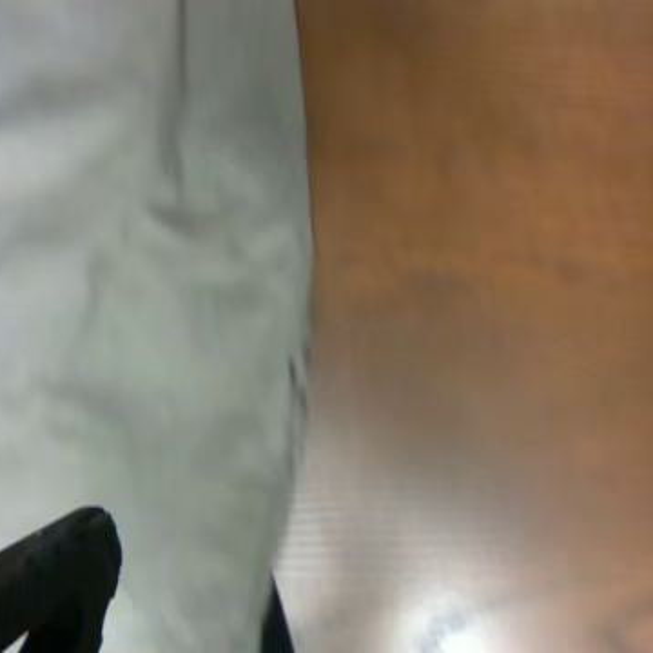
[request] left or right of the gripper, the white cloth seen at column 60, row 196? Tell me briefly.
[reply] Should be left.
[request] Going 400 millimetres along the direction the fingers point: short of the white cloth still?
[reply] no
